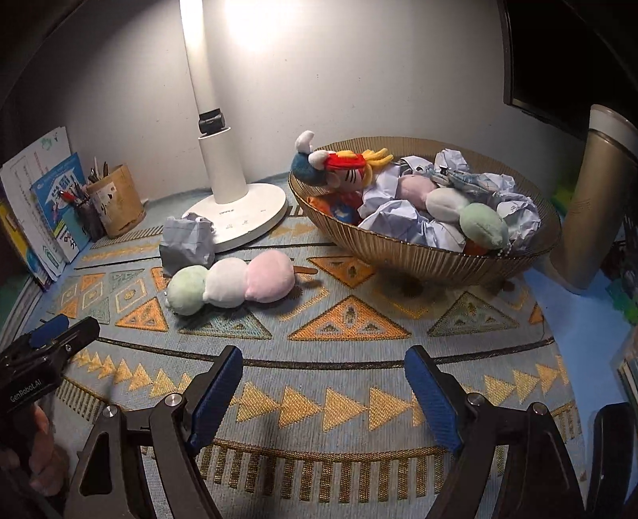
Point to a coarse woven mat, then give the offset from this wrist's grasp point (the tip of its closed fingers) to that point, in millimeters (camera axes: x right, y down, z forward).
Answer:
[351,383], offset (17, 27, 15)

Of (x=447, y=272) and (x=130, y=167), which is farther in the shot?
(x=130, y=167)

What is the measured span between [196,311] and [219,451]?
11.1cm

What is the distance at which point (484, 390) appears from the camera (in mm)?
125

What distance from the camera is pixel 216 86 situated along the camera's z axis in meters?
0.251

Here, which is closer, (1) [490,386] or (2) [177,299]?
(1) [490,386]

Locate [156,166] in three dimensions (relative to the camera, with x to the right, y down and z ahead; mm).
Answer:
(-306, -215, 340)

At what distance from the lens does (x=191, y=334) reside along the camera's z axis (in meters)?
0.181

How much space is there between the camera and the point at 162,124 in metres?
0.285

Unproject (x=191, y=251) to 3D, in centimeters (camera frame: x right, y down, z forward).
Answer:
(-12.2, -2.9, 20.4)

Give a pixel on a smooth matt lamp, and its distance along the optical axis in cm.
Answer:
(239,215), 27.8 cm

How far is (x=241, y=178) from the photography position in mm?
303

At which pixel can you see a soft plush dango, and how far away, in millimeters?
(231,286), 180 millimeters

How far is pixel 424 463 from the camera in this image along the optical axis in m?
0.101

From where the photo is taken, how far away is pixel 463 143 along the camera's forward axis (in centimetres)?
28.9

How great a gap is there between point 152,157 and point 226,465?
1.556 feet

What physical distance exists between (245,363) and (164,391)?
0.071m

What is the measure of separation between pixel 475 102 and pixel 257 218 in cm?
35.9

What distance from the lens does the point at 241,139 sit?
0.317 m

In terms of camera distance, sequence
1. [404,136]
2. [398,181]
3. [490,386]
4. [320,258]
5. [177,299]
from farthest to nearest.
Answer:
[404,136] → [320,258] → [398,181] → [177,299] → [490,386]
